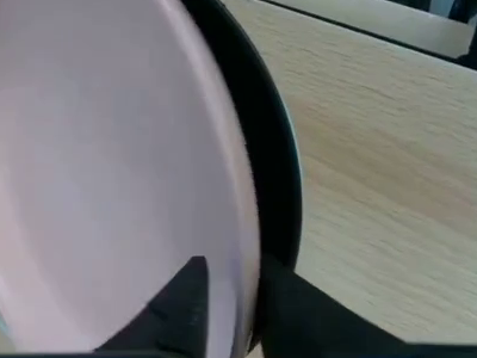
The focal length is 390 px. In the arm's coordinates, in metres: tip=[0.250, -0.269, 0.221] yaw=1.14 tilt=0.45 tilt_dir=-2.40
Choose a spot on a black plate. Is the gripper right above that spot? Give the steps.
Black plate: pixel (279, 181)
Where the gripper would land: (286, 218)
Error right in the picture ~ 0.010 m
Error up in the picture ~ 0.026 m
Picture right, in the arm's axes = (cos(yaw), sin(yaw)) = (cos(1.14), sin(1.14)) = (0.418, 0.909)
Picture up, in the arm's axes = (-sin(yaw), cos(yaw)) = (-0.909, 0.418)
Move = error right * picture right + error up * picture up = 0.010 * (0.418, 0.909) + 0.026 * (-0.909, 0.418) = (-0.019, 0.020) m
Goal = tip + move = (0.250, -0.269) + (-0.019, 0.020) = (0.231, -0.249) m
Distance to move = sqrt((-0.019)**2 + 0.020**2) = 0.028 m
Lined up (within 0.02 m)? 0.028 >= 0.02, so no
